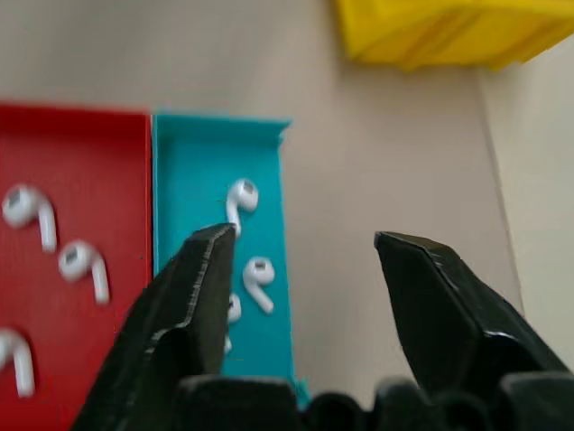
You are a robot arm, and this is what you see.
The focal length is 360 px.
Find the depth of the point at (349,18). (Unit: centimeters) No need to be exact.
22 cm
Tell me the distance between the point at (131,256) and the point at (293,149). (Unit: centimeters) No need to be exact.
11 cm
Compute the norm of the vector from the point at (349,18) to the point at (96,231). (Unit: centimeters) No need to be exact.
20 cm
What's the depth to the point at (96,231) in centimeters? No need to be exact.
18 cm
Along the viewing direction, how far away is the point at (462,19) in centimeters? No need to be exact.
20 cm
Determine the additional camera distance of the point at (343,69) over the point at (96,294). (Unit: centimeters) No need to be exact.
8 cm
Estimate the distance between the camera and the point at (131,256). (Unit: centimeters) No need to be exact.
18 cm
